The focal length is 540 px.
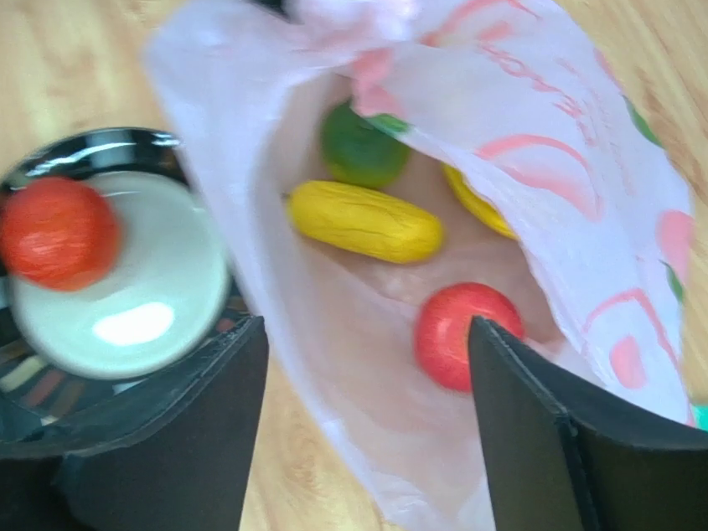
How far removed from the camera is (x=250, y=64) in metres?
0.239

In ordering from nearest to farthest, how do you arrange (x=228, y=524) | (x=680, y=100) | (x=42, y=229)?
(x=228, y=524) → (x=42, y=229) → (x=680, y=100)

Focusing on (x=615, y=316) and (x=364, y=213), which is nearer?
(x=615, y=316)

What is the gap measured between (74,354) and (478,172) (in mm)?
317

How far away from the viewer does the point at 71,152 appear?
0.417 meters

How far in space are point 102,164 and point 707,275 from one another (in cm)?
50.6

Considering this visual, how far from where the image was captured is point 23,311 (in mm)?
400

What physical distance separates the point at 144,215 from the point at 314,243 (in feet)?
0.440

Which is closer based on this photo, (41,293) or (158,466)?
(158,466)

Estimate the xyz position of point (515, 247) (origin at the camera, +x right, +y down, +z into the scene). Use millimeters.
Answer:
(133, -15, 442)

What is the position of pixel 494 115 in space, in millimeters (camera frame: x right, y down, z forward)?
(76, -81, 288)

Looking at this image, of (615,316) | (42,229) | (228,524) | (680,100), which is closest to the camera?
(228,524)

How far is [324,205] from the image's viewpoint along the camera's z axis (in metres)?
0.404

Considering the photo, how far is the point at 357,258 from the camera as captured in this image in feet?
1.434

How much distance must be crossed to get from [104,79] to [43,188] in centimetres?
13.7

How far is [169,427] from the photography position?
7.9 cm

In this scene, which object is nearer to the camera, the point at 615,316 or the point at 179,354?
the point at 615,316

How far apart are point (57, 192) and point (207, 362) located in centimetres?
32.2

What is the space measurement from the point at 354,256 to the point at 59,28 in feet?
1.061

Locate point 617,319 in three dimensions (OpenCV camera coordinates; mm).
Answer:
(127, 26, 255)

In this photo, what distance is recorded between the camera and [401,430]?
0.405 metres

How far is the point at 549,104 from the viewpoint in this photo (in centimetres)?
29.4

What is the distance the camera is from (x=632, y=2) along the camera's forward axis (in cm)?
51.0
